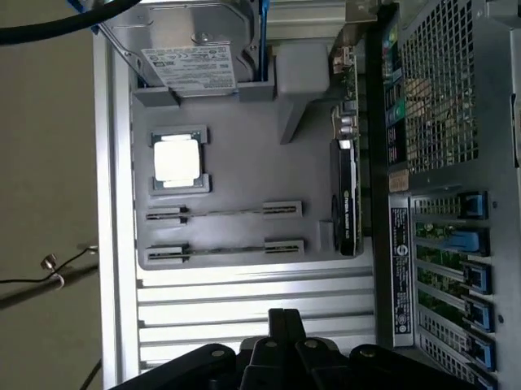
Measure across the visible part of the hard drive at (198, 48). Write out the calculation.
Physical size ≈ 10.3 cm
Endpoints: (115, 48), (260, 48)
Size in pixels = 260 - 115 = 145 px
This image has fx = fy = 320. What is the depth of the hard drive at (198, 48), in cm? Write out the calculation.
Depth = focal length · physical size / size in pixels = 320 · 10.3 / 145 = 22.7 cm
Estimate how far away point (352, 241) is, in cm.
24.3
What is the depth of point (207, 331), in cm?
31.8
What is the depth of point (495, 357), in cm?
17.0
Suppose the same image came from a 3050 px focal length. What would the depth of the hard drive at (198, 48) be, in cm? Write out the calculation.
Depth = focal length · physical size / size in pixels = 3050 · 10.3 / 145 = 216.7 cm
